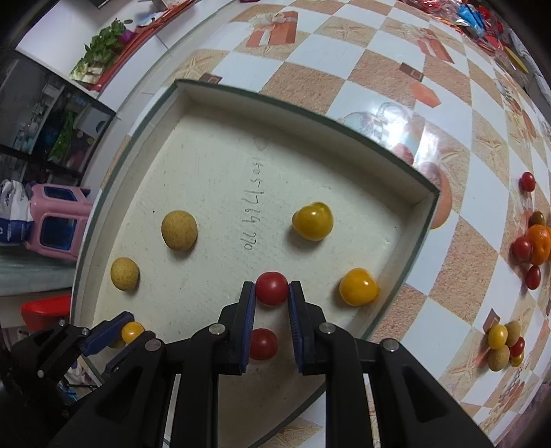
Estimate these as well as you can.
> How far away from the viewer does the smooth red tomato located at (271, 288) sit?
About 4.4 inches.
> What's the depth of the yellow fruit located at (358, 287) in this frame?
About 4.1 inches.
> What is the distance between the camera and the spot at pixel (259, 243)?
About 5.3 inches.
